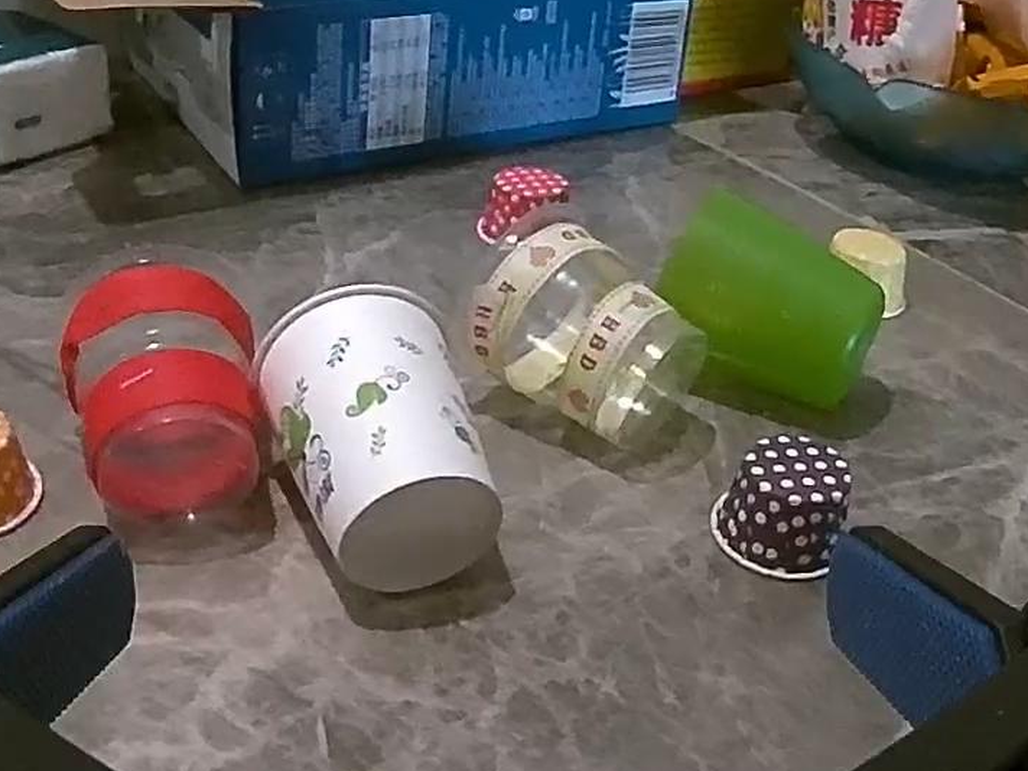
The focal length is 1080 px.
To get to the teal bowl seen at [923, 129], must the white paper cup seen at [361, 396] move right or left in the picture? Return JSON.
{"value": "right"}

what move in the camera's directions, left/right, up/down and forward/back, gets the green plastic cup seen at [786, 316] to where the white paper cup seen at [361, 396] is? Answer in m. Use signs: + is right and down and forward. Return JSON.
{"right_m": -0.154, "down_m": 0.021, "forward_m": -0.084}

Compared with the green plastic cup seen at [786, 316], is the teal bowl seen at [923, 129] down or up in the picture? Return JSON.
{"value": "up"}

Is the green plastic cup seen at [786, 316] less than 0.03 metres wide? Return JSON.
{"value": false}

